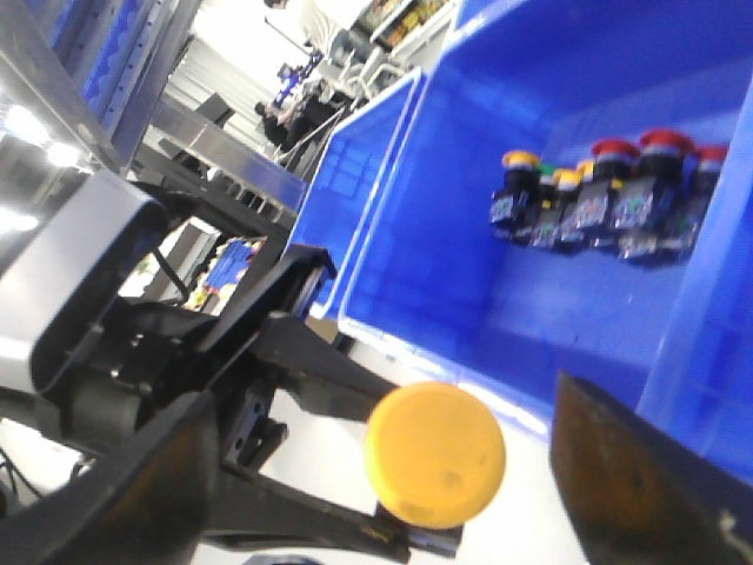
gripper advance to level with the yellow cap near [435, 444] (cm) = 3.3
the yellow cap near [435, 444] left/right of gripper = right
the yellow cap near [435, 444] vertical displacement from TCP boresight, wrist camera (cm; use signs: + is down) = 2.9
